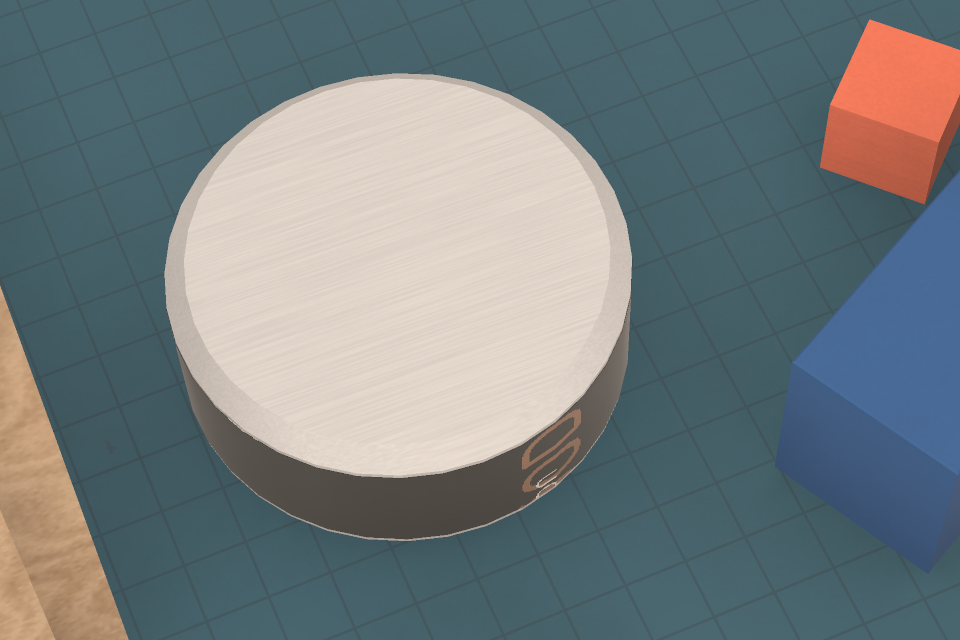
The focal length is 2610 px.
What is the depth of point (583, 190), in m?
0.48
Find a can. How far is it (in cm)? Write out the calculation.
Pixel: (401, 305)
Opposite edges: (387, 539), (406, 74)
Apparent size = √((406 - 387)² + (539 - 74)²) = 465 px
Actual size ≈ 8.7 cm
Depth = focal length · actual size / apparent size = 2610 · 8.7 / 465 = 48.8 cm
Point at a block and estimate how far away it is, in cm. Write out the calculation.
Pixel: (894, 112)
Opposite edges: (869, 184), (921, 37)
Apparent size = √((921 - 869)² + (184 - 37)²) = 156 px
Actual size ≈ 3.1 cm
Depth = focal length · actual size / apparent size = 2610 · 3.1 / 156 = 51.9 cm
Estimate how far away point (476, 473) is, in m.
0.46
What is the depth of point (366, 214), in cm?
47.4
